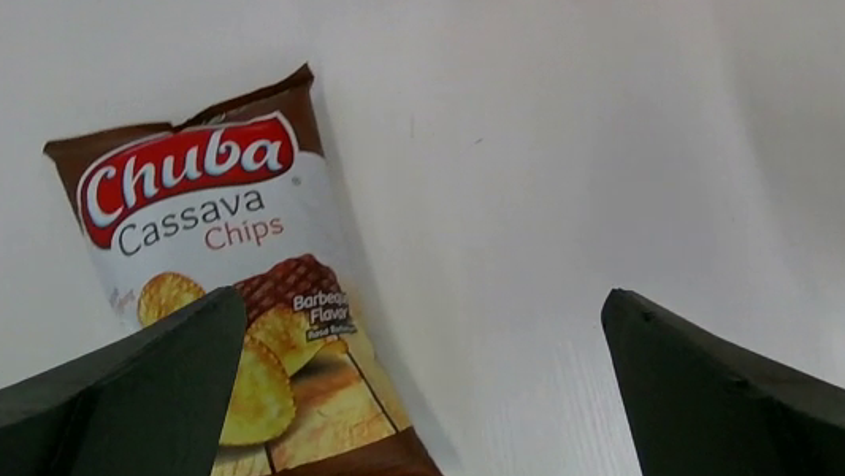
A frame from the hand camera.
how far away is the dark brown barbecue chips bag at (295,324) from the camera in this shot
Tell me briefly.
Around 12.8 inches.
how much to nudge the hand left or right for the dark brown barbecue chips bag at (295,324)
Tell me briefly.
Maybe 2.9 inches to the left.
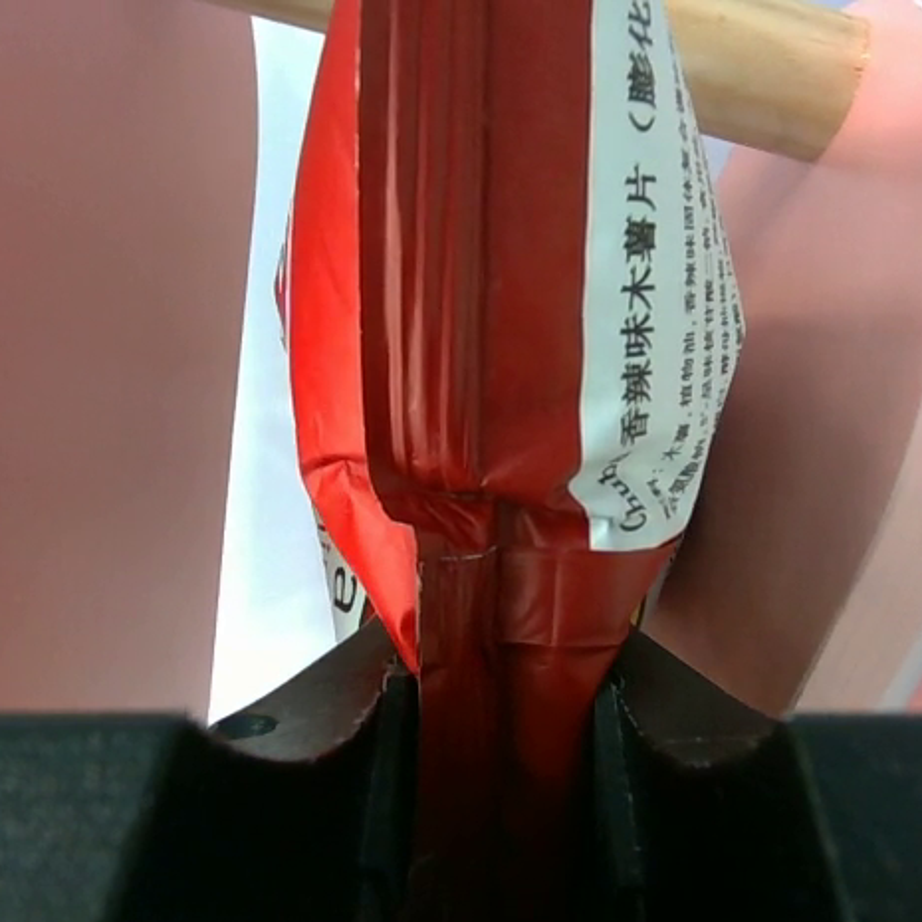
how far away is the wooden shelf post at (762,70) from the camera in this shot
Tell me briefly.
Around 6.3 inches.
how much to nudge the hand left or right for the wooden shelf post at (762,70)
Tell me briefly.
Maybe 2.1 inches to the right.
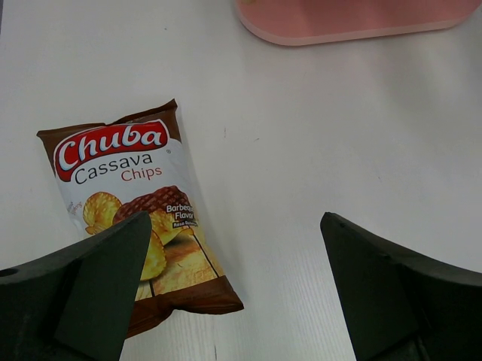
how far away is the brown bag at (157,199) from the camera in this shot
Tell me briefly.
Around 12.0 inches.
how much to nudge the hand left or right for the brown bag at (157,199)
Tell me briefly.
Maybe 3.4 inches to the left.
